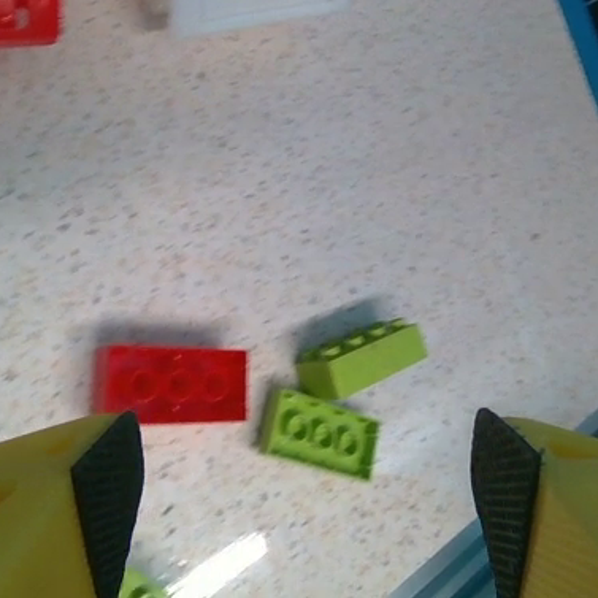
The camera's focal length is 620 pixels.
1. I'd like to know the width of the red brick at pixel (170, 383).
3.2 cm.
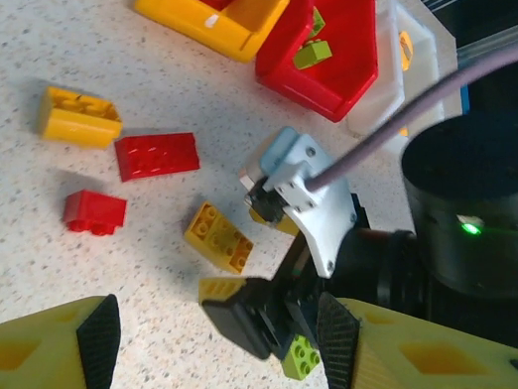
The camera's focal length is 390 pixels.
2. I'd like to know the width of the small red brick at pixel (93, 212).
4.0 cm.
